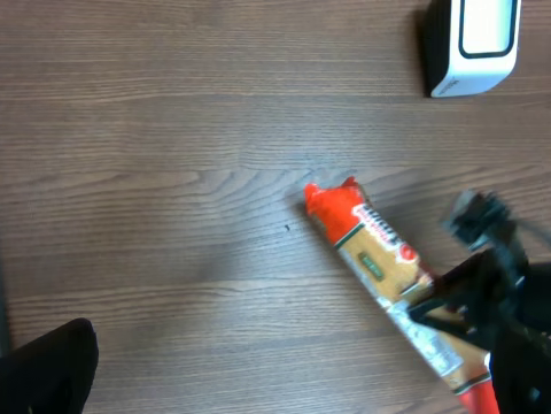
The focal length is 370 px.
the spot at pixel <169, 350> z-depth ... 40.6 centimeters
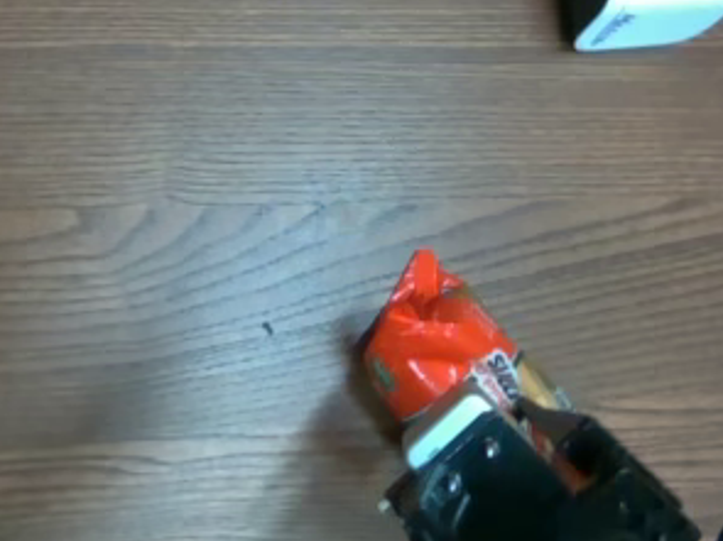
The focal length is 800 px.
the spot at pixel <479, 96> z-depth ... 48.1 centimeters
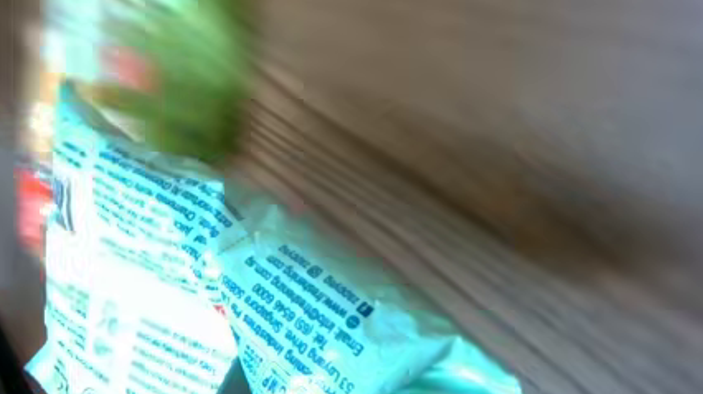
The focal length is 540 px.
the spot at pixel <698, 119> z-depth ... 12.1 centimeters
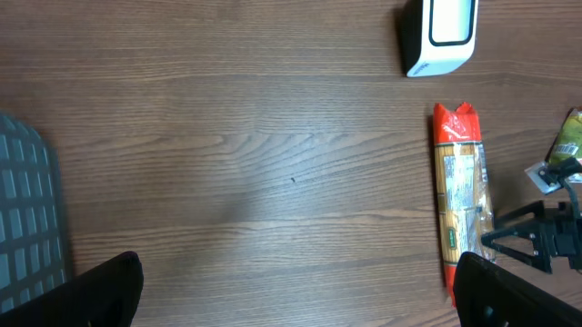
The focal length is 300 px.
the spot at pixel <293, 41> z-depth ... 45.1 centimeters
